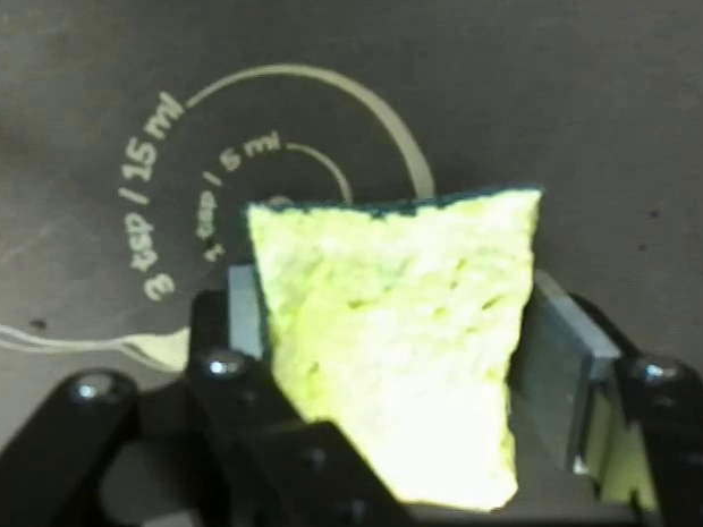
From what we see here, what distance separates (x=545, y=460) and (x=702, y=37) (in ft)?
0.297

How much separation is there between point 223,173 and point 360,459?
0.078 m

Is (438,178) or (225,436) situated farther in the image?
(438,178)

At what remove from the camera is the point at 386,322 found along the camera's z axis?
0.151 meters

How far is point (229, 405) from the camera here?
109mm

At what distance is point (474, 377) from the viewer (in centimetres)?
15.6

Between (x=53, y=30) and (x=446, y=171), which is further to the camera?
(x=446, y=171)

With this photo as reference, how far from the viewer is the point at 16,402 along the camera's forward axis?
0.553 ft

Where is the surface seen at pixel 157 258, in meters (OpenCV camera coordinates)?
(-0.039, -0.001, 0.162)

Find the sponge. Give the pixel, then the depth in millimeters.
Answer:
(397, 326), 151 millimeters

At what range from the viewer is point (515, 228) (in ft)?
0.500

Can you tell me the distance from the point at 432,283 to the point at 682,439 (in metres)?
0.054

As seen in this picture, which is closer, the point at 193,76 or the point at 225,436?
the point at 225,436

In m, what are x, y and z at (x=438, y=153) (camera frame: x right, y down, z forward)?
(0.016, -0.021, 0.164)

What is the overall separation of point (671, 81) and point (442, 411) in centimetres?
7.6

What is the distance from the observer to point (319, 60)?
15.4 centimetres

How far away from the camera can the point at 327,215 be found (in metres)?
0.148

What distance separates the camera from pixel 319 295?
0.487ft
